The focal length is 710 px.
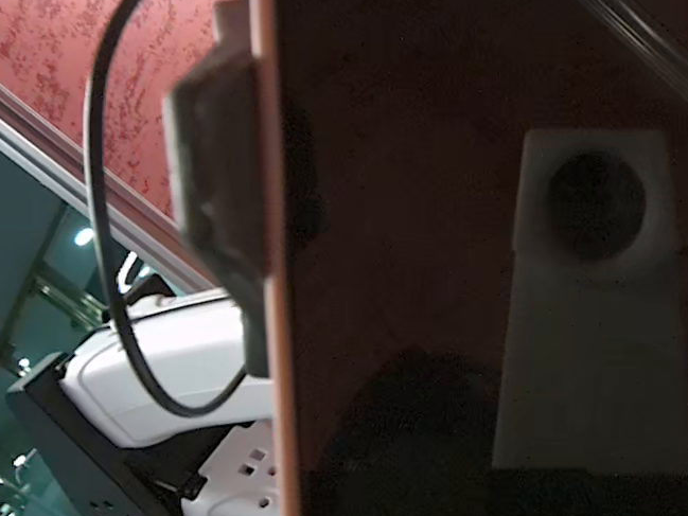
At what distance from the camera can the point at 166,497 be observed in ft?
1.449

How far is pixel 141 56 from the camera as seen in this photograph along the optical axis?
29.24 inches

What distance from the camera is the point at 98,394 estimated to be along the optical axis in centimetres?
42.1

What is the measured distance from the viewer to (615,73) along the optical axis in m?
0.075

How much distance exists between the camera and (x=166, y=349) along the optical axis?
37.8 centimetres

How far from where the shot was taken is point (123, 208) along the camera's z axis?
799 millimetres

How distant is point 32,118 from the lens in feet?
2.679

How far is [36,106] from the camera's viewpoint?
81.4 cm

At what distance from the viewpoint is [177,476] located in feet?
1.432
